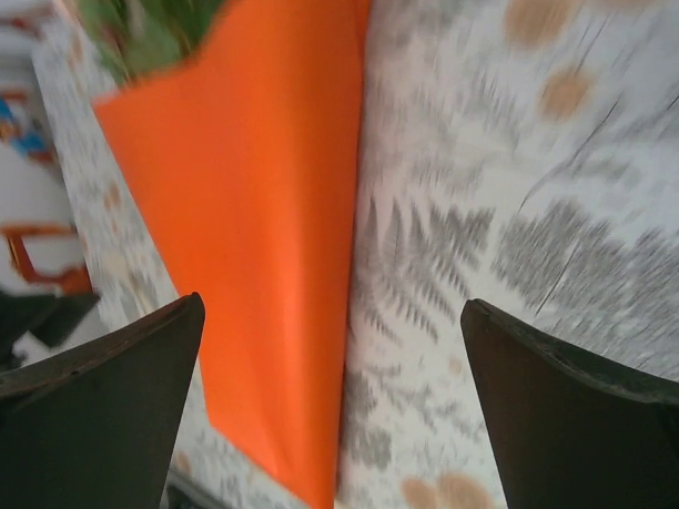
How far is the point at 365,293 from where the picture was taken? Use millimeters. 308 mm.
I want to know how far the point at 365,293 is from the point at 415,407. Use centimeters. I get 8.5 cm.
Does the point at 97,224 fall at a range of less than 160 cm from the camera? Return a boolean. True
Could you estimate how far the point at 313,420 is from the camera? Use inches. 13.0 in or so.
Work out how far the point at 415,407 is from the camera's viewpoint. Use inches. Close to 11.8 in.
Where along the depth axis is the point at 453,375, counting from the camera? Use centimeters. Around 27.1 cm.
